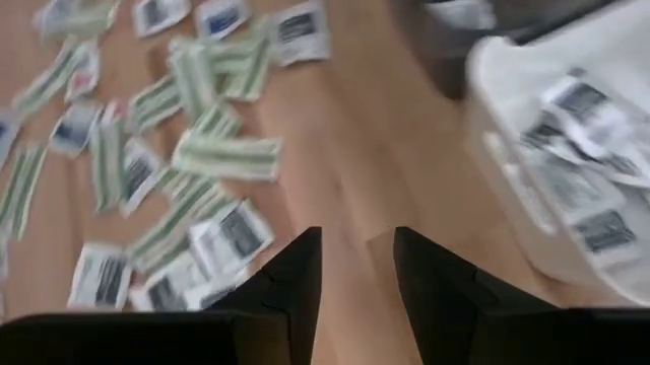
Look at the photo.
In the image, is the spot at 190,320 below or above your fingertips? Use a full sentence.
In the image, the spot at 190,320 is below the fingertips.
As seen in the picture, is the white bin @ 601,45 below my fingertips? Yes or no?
No.
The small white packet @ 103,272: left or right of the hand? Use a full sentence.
The lateral correction needed for the small white packet @ 103,272 is to the left.
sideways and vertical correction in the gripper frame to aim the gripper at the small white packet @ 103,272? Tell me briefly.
Go 191 millimetres to the left and 101 millimetres down.
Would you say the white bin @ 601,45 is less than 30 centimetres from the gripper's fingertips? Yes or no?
Yes.
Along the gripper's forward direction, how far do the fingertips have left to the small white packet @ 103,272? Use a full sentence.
To be level with the small white packet @ 103,272, the gripper must still advance 119 millimetres.
